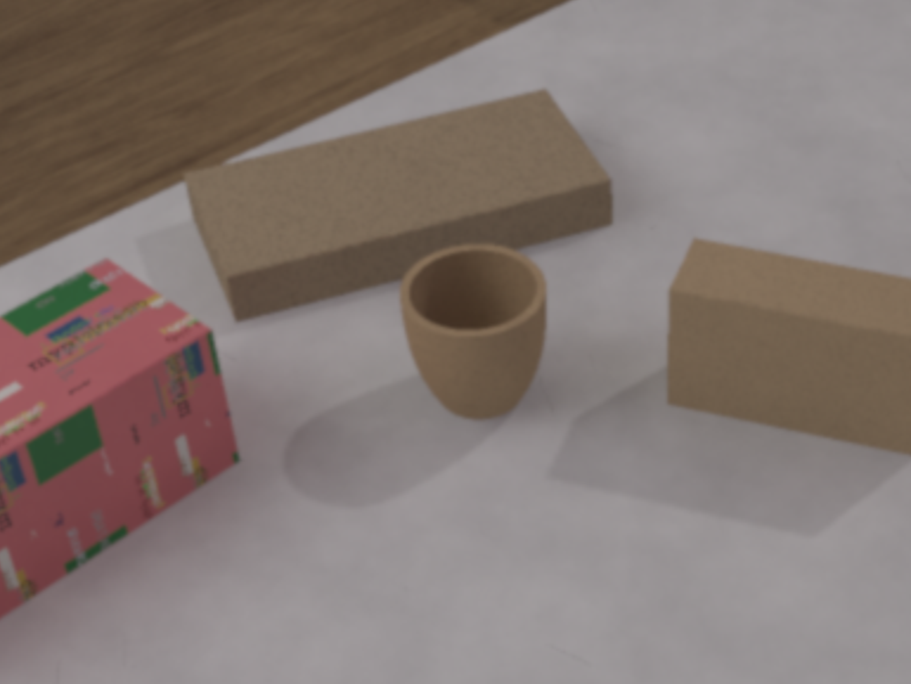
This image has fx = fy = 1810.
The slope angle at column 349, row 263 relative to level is 90°.
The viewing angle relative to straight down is 50°.
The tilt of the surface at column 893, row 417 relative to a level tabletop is 90°.
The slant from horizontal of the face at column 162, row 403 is 90°.
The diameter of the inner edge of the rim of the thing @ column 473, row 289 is 5.9 cm.
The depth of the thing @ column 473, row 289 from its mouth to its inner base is 5.6 cm.
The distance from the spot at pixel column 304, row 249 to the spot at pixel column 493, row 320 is 11.0 cm.
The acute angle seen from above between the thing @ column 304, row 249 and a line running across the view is 19°.
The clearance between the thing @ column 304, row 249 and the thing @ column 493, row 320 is 6.6 cm.
